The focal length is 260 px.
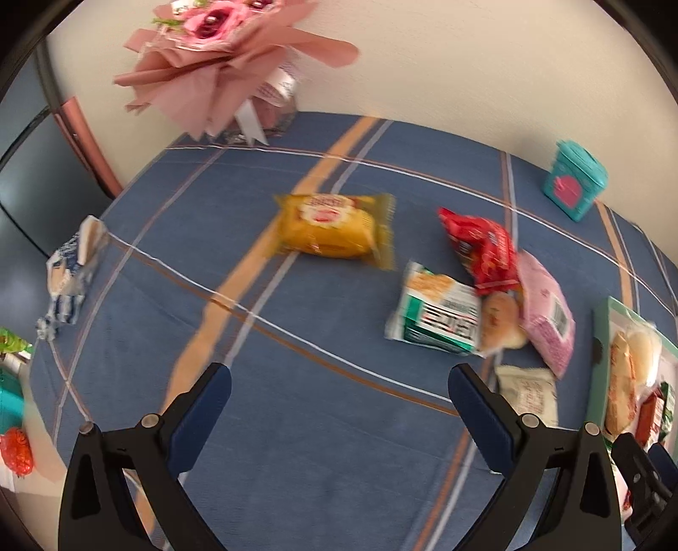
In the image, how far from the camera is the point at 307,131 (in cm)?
35.3

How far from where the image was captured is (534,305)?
0.417 feet

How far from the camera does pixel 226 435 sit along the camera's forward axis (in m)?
0.162

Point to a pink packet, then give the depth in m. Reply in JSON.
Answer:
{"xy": [546, 313], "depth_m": 0.123}

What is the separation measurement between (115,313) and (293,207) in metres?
0.243

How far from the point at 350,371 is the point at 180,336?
0.153m

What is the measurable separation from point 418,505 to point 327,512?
2.48 inches

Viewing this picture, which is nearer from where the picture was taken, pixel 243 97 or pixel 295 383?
pixel 295 383

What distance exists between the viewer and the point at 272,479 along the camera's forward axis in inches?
5.71

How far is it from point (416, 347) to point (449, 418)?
0.059m

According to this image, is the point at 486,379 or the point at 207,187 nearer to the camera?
the point at 486,379

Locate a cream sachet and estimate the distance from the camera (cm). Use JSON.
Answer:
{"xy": [528, 394], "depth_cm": 14.1}

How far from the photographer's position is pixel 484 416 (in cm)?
7.1

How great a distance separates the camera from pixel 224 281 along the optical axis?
0.226 metres

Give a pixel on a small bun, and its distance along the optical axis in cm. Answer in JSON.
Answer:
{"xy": [501, 326], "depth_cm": 15.8}

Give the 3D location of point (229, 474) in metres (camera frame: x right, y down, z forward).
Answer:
(-0.081, 0.137, 0.146)

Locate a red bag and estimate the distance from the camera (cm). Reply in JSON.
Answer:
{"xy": [483, 250], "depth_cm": 17.5}

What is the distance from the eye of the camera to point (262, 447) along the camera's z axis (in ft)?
0.516

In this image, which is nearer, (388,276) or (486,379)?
(486,379)

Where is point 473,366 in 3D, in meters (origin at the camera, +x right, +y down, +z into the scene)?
(0.104, 0.057, 0.173)

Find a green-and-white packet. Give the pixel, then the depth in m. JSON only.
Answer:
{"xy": [436, 313], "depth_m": 0.171}

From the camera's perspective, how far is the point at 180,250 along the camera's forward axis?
9.94 inches

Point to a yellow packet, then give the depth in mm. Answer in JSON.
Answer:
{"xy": [334, 229], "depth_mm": 197}
